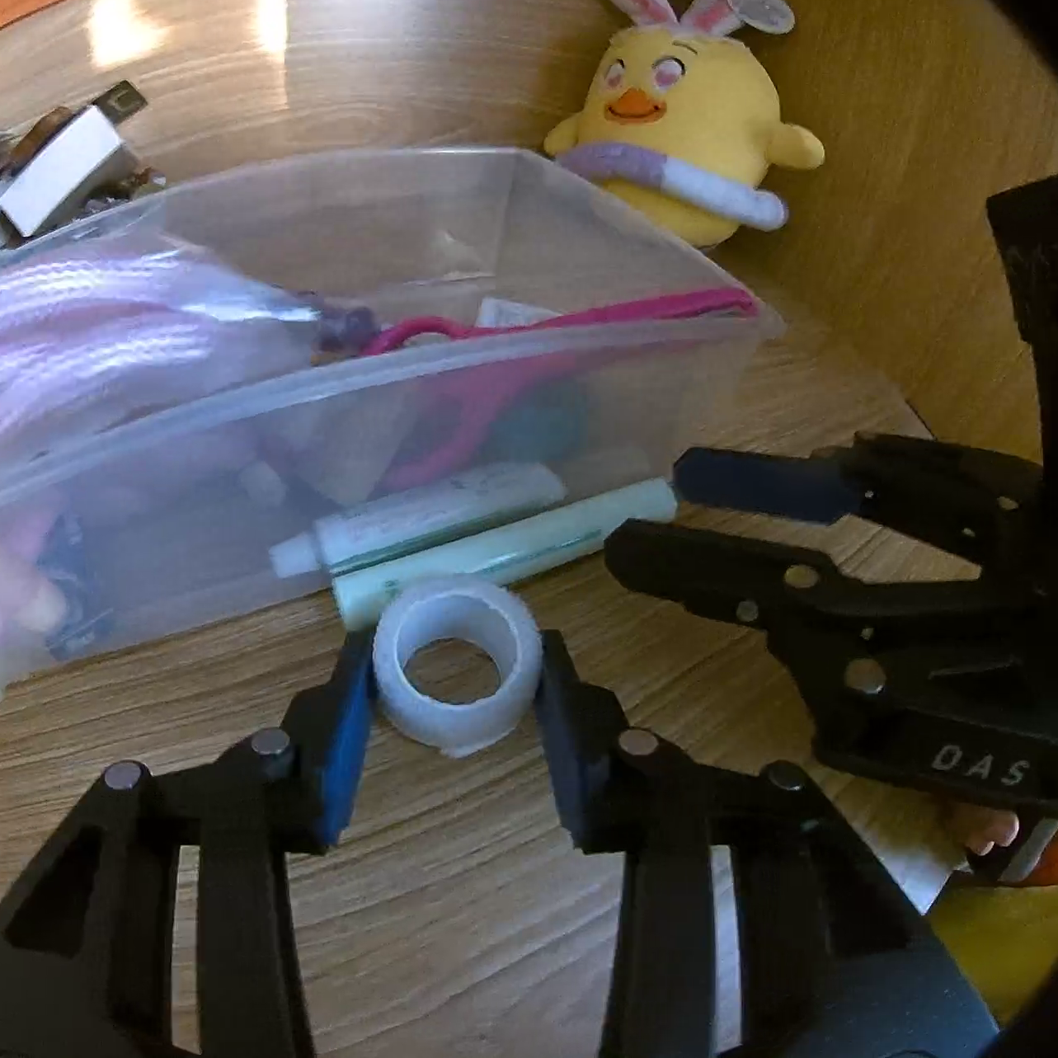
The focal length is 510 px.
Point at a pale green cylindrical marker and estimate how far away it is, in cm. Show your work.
Location: (505, 548)
Endpoints: (499, 527), (516, 582)
Apparent size = sqrt((516 - 499)**2 + (582 - 527)**2) = 58 px
True size ~ 1.6 cm
Depth = focal length * true size / apparent size = 510 * 1.6 / 58 = 14.1 cm
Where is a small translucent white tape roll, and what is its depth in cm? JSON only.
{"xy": [453, 670], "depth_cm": 12.9}
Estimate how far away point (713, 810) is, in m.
0.061
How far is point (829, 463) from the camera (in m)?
0.113
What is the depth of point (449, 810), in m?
0.107
